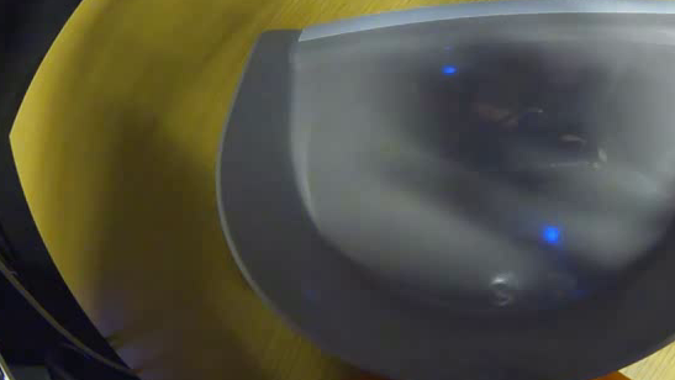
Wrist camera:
Input: Which is closer to the camera if you compare the surface at column 521, row 256 and the surface at column 383, row 148?
a) the surface at column 383, row 148
b) the surface at column 521, row 256
Output: b) the surface at column 521, row 256
Input: Tell me the distance between the surface at column 518, row 127 and the surface at column 552, row 121.
Output: 13 mm
Input: Please compute the straight-line distance between the surface at column 521, row 256 and the surface at column 473, row 93.
a) 74 mm
b) 139 mm
Output: a) 74 mm
Input: Can you tell if the surface at column 259, row 128 is closer to the camera than the surface at column 518, row 127?
a) No
b) Yes
Output: a) No
Input: Any idea how far the surface at column 383, row 148 is from the surface at column 574, row 225?
a) 135 mm
b) 82 mm
Output: b) 82 mm
Input: Determine whether the surface at column 552, row 121 is located at a distance greater than 200 mm from the camera.
a) No
b) Yes
Output: a) No
